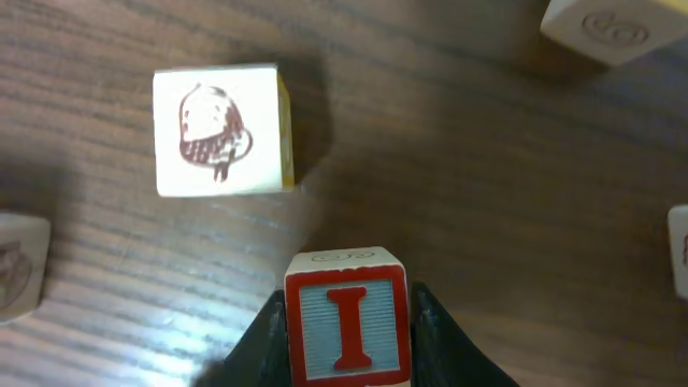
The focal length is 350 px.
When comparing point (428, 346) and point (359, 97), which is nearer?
point (428, 346)

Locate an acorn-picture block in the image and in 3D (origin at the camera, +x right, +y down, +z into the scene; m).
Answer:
(219, 131), at (-0.029, -0.014, 0.083)

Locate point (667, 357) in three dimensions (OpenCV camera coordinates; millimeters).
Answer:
(110, 56, 117)

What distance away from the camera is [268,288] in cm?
11.3

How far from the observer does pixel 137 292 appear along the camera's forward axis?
112 millimetres

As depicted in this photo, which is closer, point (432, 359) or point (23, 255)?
point (432, 359)

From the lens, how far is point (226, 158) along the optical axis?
3.26 inches

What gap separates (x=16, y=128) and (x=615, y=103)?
0.199 meters

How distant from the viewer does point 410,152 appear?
115 millimetres

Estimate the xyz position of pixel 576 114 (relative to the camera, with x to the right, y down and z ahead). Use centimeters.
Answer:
(8.0, -2.6, 11.8)

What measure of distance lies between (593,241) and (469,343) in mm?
82

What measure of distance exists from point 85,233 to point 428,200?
0.367 feet

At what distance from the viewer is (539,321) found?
116 mm

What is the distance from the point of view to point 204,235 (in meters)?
0.113

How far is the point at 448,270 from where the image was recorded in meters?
0.115

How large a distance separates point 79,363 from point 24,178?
0.062 meters

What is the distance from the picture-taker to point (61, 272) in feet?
0.364

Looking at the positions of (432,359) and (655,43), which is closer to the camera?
(432,359)
